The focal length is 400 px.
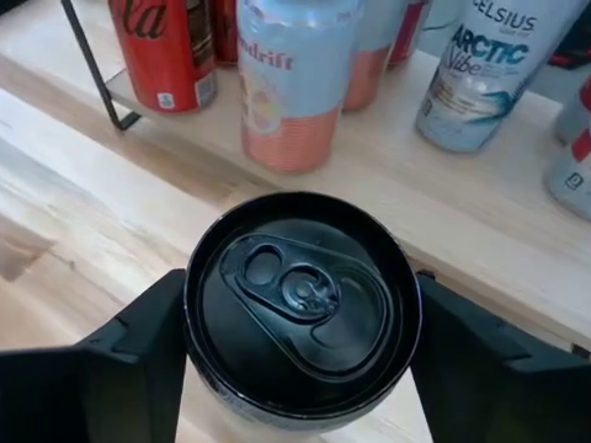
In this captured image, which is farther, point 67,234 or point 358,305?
point 67,234

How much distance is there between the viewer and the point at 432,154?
30.1 cm

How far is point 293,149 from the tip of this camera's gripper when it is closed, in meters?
0.158

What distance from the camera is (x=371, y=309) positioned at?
94 millimetres

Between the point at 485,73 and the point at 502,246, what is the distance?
0.107 m

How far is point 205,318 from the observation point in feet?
0.296

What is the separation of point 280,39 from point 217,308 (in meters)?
0.146

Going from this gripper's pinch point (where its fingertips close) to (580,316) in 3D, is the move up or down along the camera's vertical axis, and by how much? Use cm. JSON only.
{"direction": "down", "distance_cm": 3.6}

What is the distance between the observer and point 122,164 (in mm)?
333

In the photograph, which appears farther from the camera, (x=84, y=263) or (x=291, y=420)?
(x=84, y=263)

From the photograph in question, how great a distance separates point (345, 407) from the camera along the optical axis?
3.23 inches

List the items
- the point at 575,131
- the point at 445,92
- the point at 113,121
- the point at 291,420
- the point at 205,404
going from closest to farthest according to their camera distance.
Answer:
1. the point at 291,420
2. the point at 205,404
3. the point at 445,92
4. the point at 575,131
5. the point at 113,121

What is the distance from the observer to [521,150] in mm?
310

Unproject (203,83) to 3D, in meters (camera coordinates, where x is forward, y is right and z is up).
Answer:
(0.287, -0.067, 0.101)

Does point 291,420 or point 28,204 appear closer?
point 291,420

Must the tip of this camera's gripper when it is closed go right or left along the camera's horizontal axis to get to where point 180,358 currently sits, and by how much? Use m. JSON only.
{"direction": "left", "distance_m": 0.028}

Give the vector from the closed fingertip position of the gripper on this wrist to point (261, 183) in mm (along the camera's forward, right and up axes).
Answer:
(220, -30, 50)

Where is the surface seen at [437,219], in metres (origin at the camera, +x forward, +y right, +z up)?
(0.270, 0.093, 0.001)

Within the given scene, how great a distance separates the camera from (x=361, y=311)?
0.305 feet

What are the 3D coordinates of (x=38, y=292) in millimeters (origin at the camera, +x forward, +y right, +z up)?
(264, -180, -50)

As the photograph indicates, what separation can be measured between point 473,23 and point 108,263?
0.281 meters

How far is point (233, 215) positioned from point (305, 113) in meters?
0.144

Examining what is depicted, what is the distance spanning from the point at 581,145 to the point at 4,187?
1.368 feet

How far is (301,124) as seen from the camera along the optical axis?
9.27 inches

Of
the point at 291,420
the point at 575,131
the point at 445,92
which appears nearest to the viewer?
the point at 291,420

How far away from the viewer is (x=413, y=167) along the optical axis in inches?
11.52

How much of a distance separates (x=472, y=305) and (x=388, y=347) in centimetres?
2.0
